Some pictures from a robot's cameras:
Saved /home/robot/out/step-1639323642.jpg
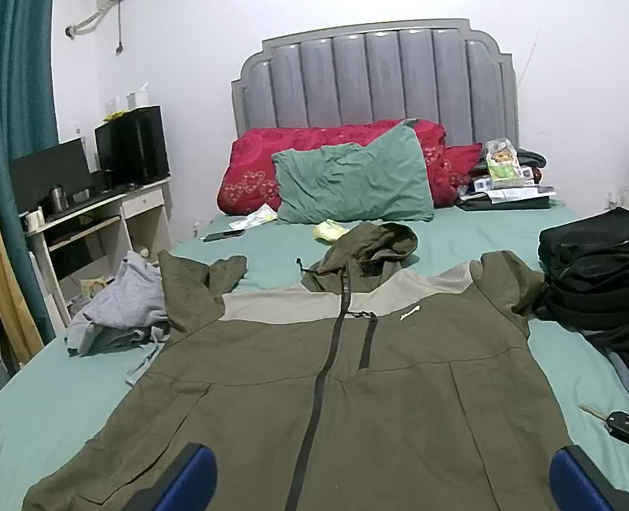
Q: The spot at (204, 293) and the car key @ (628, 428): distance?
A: The real-world distance between the spot at (204, 293) and the car key @ (628, 428) is approximately 77 centimeters.
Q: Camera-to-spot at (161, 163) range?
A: From the viewpoint of this photo, the spot at (161, 163) is 219 centimeters away.
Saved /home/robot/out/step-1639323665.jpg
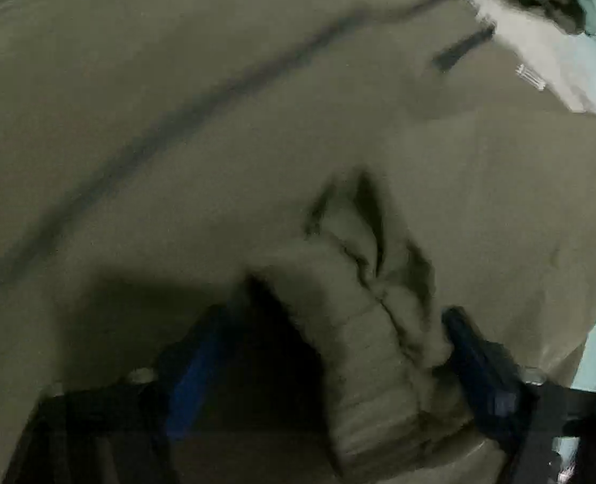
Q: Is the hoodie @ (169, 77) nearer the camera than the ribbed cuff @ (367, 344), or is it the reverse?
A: Comparing how far the hoodie @ (169, 77) and the ribbed cuff @ (367, 344) are from the camera, the nearer is the ribbed cuff.
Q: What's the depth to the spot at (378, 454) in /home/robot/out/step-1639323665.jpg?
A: The spot at (378, 454) in /home/robot/out/step-1639323665.jpg appears at a camera distance of 9 centimeters.
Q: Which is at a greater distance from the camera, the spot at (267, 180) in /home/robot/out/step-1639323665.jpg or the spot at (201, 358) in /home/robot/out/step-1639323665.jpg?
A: Comparing the spot at (267, 180) in /home/robot/out/step-1639323665.jpg with the spot at (201, 358) in /home/robot/out/step-1639323665.jpg, the object at greater depth is the spot at (267, 180) in /home/robot/out/step-1639323665.jpg.
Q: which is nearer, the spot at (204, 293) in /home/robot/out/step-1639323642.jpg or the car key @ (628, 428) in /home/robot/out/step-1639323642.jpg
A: Between the spot at (204, 293) in /home/robot/out/step-1639323642.jpg and the car key @ (628, 428) in /home/robot/out/step-1639323642.jpg, the lens is nearest to the car key @ (628, 428) in /home/robot/out/step-1639323642.jpg.
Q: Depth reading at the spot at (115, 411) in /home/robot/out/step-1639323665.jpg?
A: The scene depth at the spot at (115, 411) in /home/robot/out/step-1639323665.jpg is 6 centimeters.
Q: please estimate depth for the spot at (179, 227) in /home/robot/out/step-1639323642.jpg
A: Relative to the camera, the spot at (179, 227) in /home/robot/out/step-1639323642.jpg sits at a depth of 251 centimeters.
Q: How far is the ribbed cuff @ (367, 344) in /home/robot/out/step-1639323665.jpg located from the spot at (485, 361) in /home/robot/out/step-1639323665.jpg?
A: The 3D distance between the ribbed cuff @ (367, 344) in /home/robot/out/step-1639323665.jpg and the spot at (485, 361) in /home/robot/out/step-1639323665.jpg comes to 4 centimeters.
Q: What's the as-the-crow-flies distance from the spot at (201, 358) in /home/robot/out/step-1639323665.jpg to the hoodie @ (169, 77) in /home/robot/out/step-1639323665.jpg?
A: The real-world distance between the spot at (201, 358) in /home/robot/out/step-1639323665.jpg and the hoodie @ (169, 77) in /home/robot/out/step-1639323665.jpg is approximately 12 centimeters.
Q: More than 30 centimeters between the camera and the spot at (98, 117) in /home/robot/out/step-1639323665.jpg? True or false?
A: False.
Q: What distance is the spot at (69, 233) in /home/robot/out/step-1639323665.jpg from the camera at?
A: The spot at (69, 233) in /home/robot/out/step-1639323665.jpg is at a depth of 10 centimeters.
